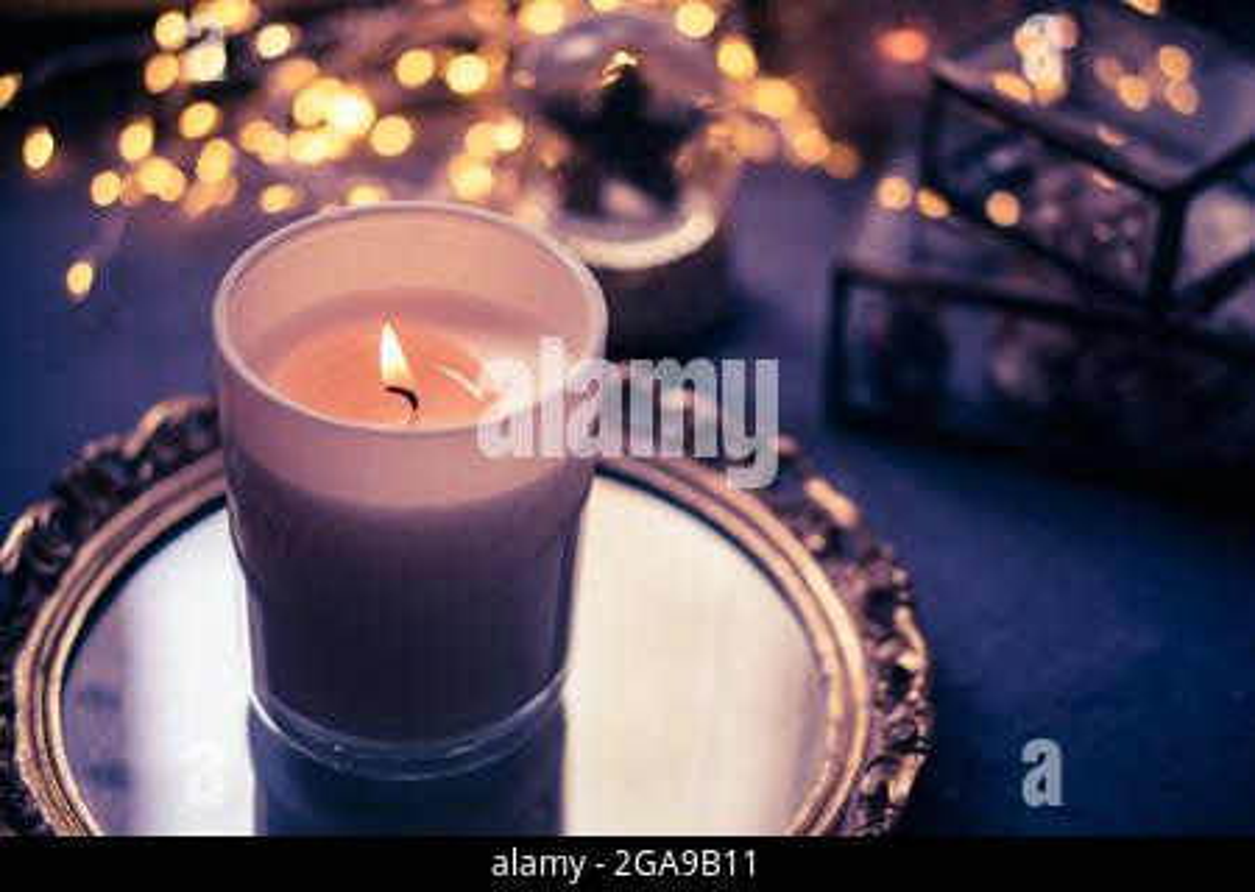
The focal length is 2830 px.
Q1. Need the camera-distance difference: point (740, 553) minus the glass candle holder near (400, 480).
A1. around 4.8 inches

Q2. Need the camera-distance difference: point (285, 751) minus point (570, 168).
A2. around -5.5 inches

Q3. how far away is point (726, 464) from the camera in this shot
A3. around 25.8 inches

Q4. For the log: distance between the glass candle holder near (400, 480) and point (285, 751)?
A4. around 3.8 inches

